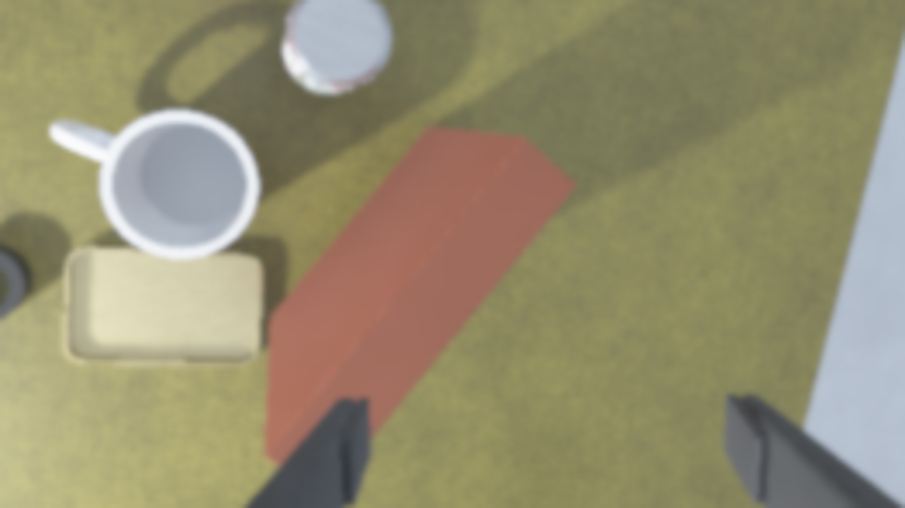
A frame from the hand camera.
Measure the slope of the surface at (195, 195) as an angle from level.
About 0°
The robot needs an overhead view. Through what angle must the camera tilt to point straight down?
About 16°
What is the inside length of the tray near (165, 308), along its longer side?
About 0.11 m
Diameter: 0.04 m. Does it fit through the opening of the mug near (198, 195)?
Yes
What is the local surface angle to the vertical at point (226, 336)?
About 90°
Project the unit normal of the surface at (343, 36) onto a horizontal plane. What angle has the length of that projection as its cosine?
About 90°
